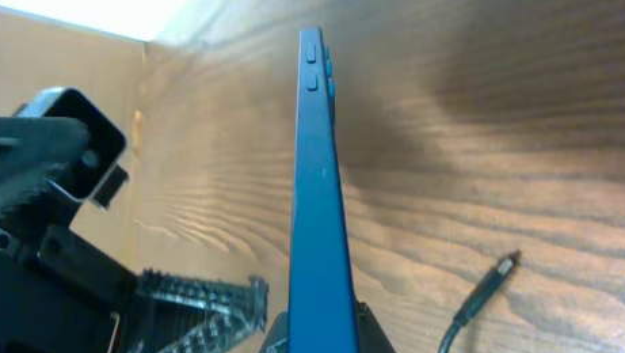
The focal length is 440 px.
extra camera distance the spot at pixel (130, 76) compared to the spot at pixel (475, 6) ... 23.9 inches.
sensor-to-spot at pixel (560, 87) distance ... 7.1 inches.
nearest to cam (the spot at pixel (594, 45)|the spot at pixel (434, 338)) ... The spot at pixel (594, 45).
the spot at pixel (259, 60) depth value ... 16.4 inches.
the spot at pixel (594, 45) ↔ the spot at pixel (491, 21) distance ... 2.1 inches.
